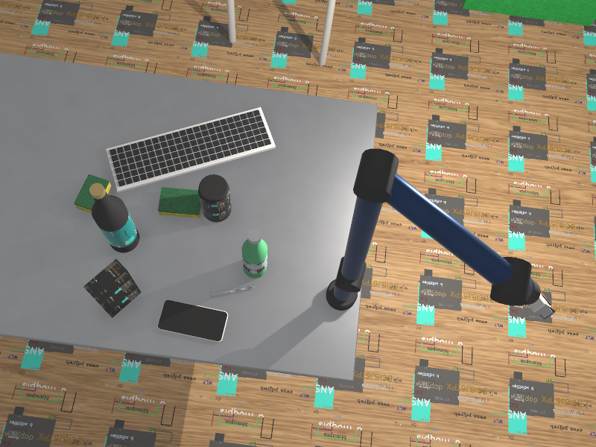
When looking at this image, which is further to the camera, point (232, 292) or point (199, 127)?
point (199, 127)

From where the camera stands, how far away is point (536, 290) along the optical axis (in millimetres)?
1123

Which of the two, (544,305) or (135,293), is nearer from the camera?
(544,305)

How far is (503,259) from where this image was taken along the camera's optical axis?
3.392 feet

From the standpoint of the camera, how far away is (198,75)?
257.0 centimetres

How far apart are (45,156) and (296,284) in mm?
750

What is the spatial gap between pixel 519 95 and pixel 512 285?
5.920 ft

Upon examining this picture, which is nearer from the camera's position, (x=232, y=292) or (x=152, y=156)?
(x=232, y=292)

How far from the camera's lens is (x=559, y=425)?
214.9 centimetres

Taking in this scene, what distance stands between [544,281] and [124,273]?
1579mm

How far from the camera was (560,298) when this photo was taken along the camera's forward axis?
2.31 metres

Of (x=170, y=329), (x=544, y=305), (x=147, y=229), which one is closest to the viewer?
(x=544, y=305)

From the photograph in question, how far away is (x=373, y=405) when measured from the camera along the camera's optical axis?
2138 mm

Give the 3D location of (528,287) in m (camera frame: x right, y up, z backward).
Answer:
(0.372, -0.104, -1.038)

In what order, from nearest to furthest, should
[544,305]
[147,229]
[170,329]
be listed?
[544,305] → [170,329] → [147,229]

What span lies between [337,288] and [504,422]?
100.3 cm

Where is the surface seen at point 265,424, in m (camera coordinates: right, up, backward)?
(-0.106, -0.655, -2.097)

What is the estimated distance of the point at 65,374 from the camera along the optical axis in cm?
211.9

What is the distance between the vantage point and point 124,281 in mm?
1448

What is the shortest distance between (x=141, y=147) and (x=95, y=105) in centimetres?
19.5

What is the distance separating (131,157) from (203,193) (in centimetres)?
28.5

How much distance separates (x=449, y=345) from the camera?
2227 mm

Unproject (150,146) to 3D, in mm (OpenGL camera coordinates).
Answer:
(-394, 206, -1713)
